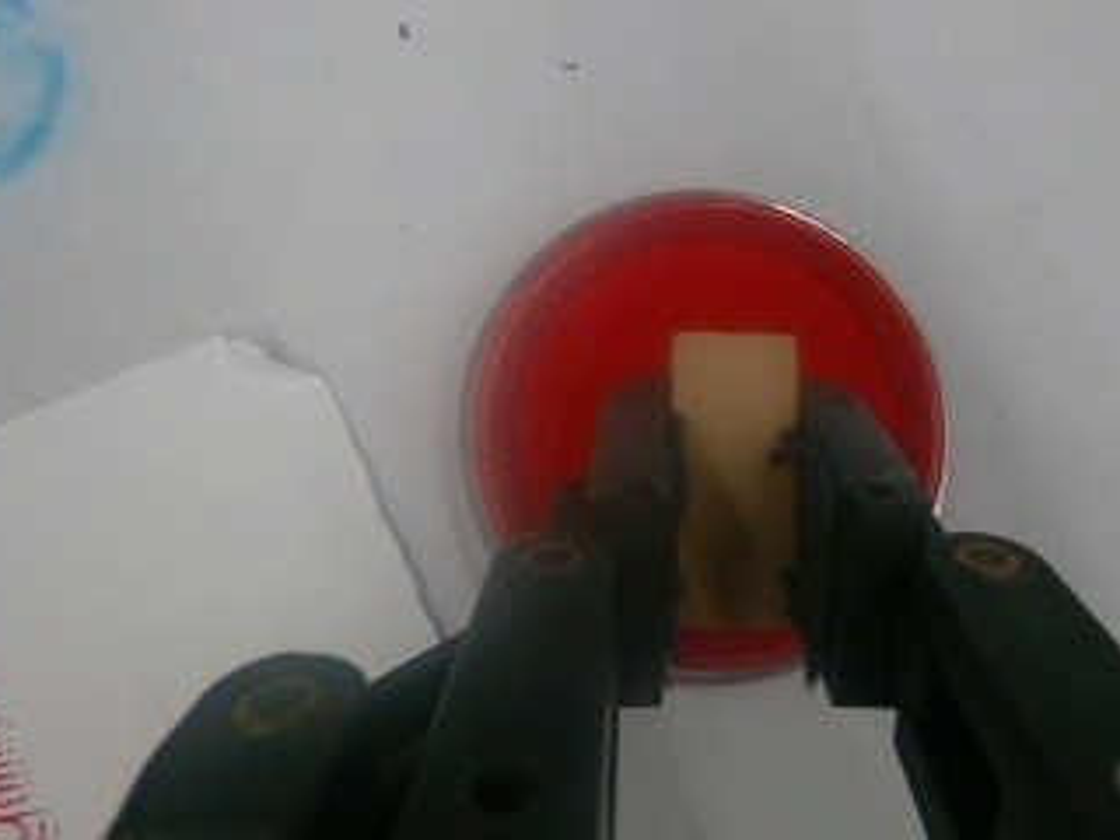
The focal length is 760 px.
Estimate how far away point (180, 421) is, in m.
0.127
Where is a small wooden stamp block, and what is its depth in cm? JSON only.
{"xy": [733, 449], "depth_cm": 9.3}
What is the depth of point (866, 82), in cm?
14.8
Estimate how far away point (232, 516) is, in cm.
12.5
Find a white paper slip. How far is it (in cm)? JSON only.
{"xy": [134, 579], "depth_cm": 12.3}
